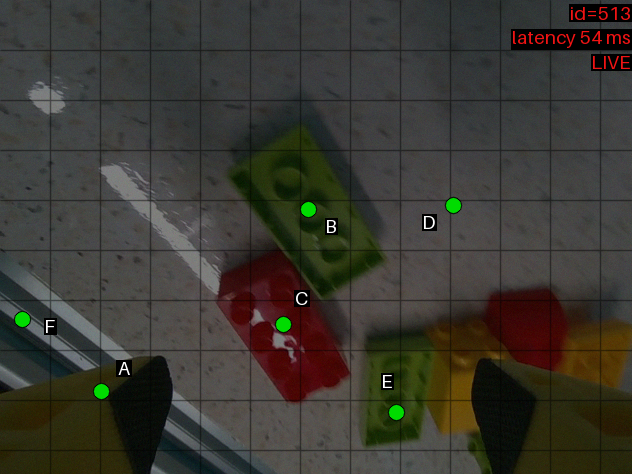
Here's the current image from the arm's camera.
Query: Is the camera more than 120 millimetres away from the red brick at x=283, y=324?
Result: Yep
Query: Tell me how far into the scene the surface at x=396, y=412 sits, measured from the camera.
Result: About 194 millimetres
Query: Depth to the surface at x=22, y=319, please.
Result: About 169 millimetres
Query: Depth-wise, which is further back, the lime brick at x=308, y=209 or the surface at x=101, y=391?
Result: The lime brick at x=308, y=209
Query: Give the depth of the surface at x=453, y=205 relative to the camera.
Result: About 162 millimetres
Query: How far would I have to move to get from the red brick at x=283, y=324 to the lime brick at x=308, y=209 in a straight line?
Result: About 46 millimetres
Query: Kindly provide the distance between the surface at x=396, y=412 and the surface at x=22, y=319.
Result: About 181 millimetres
